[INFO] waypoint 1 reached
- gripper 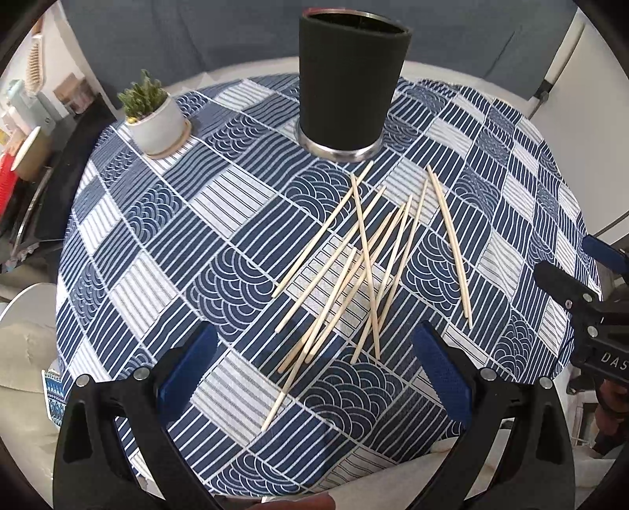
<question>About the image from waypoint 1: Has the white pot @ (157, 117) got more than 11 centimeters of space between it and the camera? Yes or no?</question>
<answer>yes</answer>
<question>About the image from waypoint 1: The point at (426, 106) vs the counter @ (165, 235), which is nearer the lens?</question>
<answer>counter @ (165, 235)</answer>
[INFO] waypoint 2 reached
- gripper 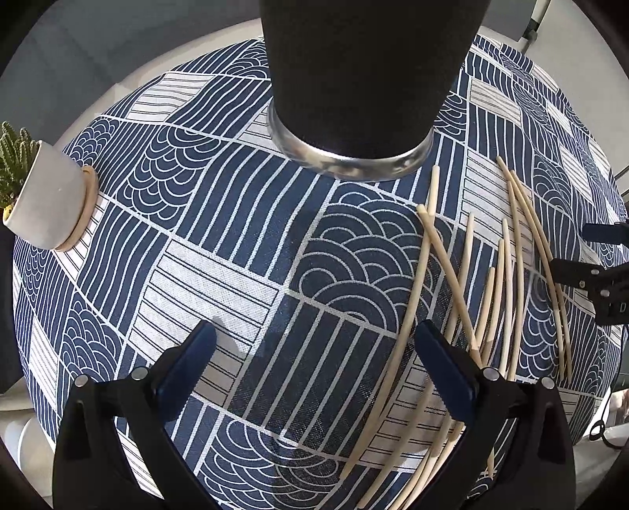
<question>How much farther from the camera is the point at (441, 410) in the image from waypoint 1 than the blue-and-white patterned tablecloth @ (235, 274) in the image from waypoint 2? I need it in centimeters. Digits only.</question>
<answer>6.1</answer>
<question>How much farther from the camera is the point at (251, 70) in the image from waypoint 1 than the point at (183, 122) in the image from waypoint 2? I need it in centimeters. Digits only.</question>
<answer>22.4</answer>
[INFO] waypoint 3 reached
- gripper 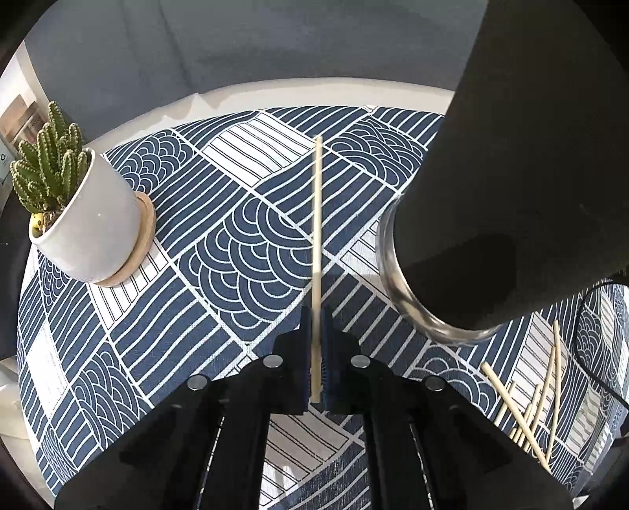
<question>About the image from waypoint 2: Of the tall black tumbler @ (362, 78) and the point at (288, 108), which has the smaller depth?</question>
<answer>tall black tumbler @ (362, 78)</answer>
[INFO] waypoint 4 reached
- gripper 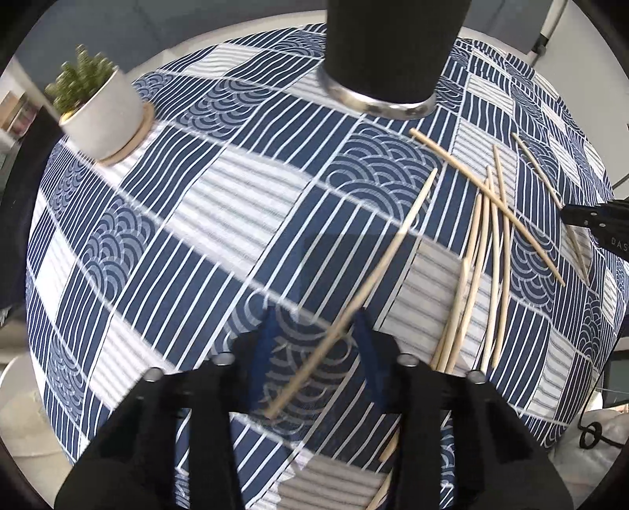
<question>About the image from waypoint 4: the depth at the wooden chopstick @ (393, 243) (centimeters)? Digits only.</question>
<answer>14.0</answer>
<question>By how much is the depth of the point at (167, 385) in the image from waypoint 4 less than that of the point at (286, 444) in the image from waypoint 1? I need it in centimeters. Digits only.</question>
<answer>10.8</answer>
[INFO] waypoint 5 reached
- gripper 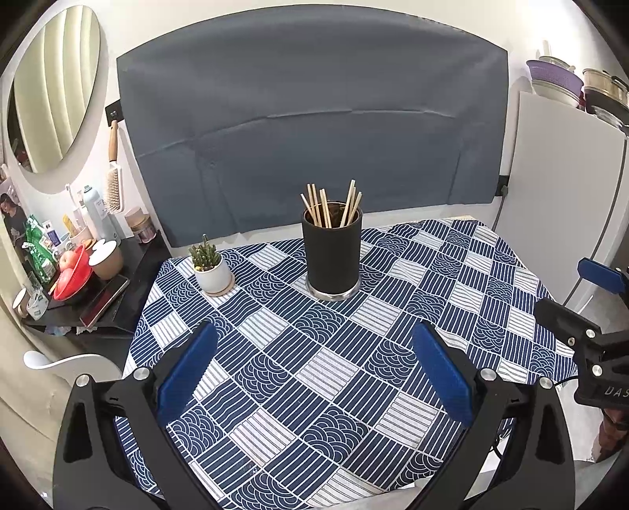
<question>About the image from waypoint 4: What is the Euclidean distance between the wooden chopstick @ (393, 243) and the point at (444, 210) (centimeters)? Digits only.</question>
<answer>4.9</answer>
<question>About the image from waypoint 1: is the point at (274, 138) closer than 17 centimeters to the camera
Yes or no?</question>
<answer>no</answer>
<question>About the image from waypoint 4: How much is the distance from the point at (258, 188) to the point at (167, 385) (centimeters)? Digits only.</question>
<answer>12.4</answer>
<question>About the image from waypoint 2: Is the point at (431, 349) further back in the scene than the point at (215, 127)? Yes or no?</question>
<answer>no</answer>
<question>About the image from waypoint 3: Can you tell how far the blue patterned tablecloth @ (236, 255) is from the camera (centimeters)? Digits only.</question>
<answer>13.9</answer>
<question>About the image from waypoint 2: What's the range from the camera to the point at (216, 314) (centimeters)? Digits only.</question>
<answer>11.5</answer>
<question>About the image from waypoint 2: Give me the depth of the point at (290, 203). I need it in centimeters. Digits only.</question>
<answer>13.1</answer>
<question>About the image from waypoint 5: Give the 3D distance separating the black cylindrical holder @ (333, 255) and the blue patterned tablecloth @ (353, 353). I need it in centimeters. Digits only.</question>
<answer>17.1</answer>
